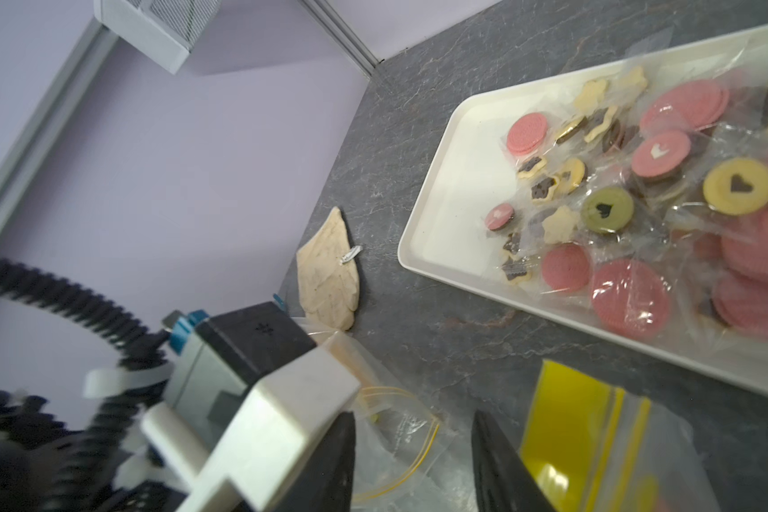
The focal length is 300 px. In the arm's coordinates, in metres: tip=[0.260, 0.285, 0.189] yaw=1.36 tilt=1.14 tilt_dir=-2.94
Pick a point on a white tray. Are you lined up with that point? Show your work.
White tray: at (443, 222)
Spot straight below the gripper: (579, 441)
Gap right in the image ~ -0.095 m
Gap up in the image ~ 0.218 m
Image right, in the arm's axes = (cos(yaw), sin(yaw)) = (cos(1.36), sin(1.36)) = (0.209, 0.978)
Image up, in the arm's axes = (-sin(yaw), cos(yaw)) = (-0.978, 0.209)
Move = gap right * image right + gap up * image up = -0.095 * (0.209, 0.978) + 0.218 * (-0.978, 0.209) = (-0.233, -0.047) m
Goal = tip + move = (0.260, 0.285) + (-0.233, -0.047) = (0.027, 0.238) m
Distance to move = sqrt((-0.233)**2 + (-0.047)**2) = 0.238 m
Lined up (within 0.02 m)? 0.238 >= 0.02, so no
